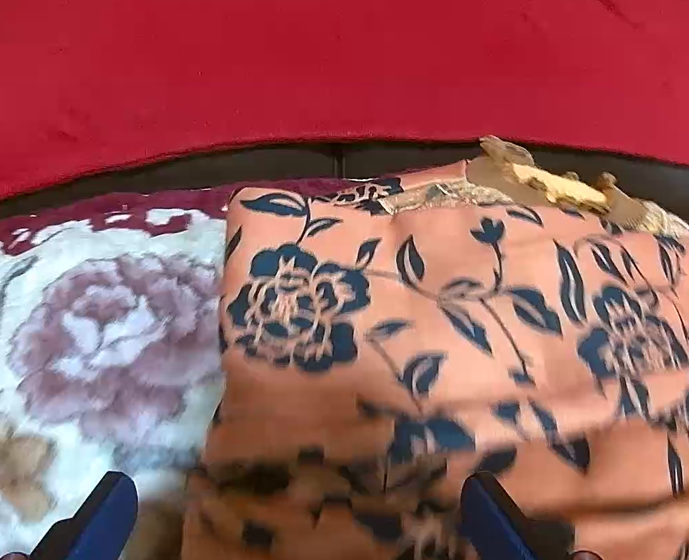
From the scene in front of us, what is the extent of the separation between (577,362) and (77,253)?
1.053 feet

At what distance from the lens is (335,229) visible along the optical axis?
247 millimetres

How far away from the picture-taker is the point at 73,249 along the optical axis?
0.26m

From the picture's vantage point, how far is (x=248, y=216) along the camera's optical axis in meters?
0.24

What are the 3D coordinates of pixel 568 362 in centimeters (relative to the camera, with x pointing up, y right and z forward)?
(-3.4, 10.7, 17.3)

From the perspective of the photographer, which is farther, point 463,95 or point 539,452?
point 463,95

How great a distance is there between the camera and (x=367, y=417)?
0.16 m

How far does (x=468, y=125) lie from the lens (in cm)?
35.4

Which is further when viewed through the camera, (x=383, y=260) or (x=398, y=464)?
(x=383, y=260)

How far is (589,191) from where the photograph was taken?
0.28 metres

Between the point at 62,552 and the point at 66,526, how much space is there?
0.01 metres

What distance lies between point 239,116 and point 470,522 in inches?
13.85

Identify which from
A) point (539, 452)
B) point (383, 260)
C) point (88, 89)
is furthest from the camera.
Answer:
point (88, 89)

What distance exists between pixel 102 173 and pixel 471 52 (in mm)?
368

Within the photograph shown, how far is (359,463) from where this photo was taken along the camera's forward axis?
0.478 feet

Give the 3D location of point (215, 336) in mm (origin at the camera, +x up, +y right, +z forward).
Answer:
(-30, -70, 218)

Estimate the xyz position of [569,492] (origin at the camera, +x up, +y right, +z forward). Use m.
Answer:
(-0.075, 0.089, 0.127)

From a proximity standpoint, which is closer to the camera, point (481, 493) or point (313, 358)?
point (481, 493)

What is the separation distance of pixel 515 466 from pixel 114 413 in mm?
185

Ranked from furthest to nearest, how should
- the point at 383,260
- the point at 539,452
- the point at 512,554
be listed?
1. the point at 383,260
2. the point at 539,452
3. the point at 512,554

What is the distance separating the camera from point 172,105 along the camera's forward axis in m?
0.34

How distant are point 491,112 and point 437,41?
3.26 inches

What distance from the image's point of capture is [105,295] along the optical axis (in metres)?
0.23
